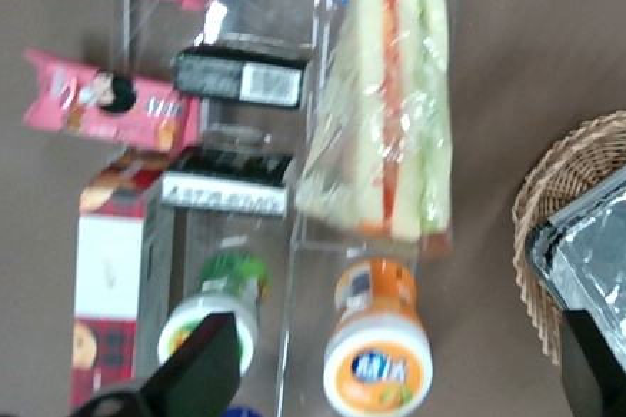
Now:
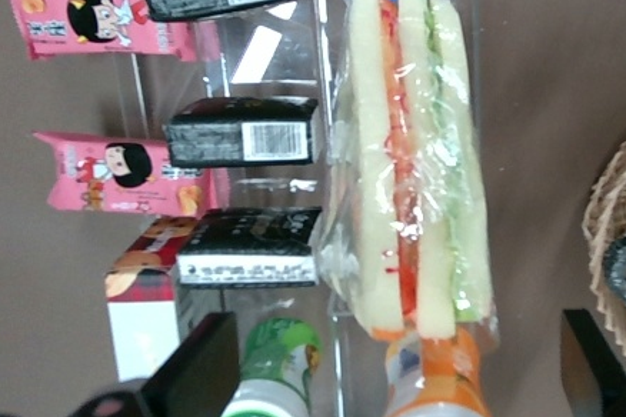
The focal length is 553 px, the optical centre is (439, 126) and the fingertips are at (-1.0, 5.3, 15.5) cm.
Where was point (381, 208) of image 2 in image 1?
[372, 138]
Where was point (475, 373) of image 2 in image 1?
[413, 305]
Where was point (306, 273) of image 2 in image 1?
[276, 206]
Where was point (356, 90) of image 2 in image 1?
[359, 45]
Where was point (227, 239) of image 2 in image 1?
[210, 167]
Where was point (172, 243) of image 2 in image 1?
[144, 171]
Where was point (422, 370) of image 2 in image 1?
[371, 291]
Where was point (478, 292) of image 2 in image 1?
[439, 212]
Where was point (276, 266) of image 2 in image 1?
[251, 196]
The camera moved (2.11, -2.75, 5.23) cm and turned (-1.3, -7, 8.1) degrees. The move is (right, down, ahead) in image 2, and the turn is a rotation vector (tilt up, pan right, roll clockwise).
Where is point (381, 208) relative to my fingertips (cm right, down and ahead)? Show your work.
Match in image 1: (372, 138)
Lens distortion: small
Without the rotation = (372, 138) rotated by (1.3, 7, -8.1) degrees = (441, 130)
Parallax in y = 130 - 208 = -78 px
Pixels from centre = 130 - 126 = 4 px
Depth = (focal length × move down - pixels from centre × move ahead) / parallax = (553 × (-2.75) - 4 × 5.23) / (-78) = (-1520.75 - 20.92) / (-78) = -1541.67 / (-78) = 19.8 cm
Right of the camera = (x - centre x) × depth / focal length = (381 - 439) × 19.8 / 553 = -2.1 cm
Down from the camera = (y - centre y) × depth / focal length = (208 - 126) × 19.8 / 553 = 2.9 cm
From the fingertips = (right, down, depth) - fingertips = (-2.1, 2.9, 19.8) - (-1.0, 5.3, 15.5) = (-1.1, -2.4, 4.3) cm
Is that point where the fingertips would close? no
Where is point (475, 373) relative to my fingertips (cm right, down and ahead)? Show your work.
Match in image 1: (413, 305)
Lens distortion: small
Without the rotation = (413, 305) rotated by (1.3, 7, -8.1) degrees = (505, 289)
Parallax in y = 289 - 373 = -84 px
Pixels from centre = 289 - 126 = 163 px
Depth = (focal length × move down - pixels from centre × move ahead) / parallax = (553 × (-2.75) - 163 × 5.23) / (-84) = (-1520.75 - 852.49) / (-84) = -2373.24 / (-84) = 28.3 cm
Right of the camera = (x - centre x) × depth / focal length = (475 - 439) × 28.3 / 553 = 1.8 cm
Down from the camera = (y - centre y) × depth / focal length = (373 - 126) × 28.3 / 553 = 12.6 cm
From the fingertips = (right, down, depth) - fingertips = (1.8, 12.6, 28.3) - (-1.0, 5.3, 15.5) = (2.8, 7.3, 12.8) cm
Is that point where the fingertips would close? no
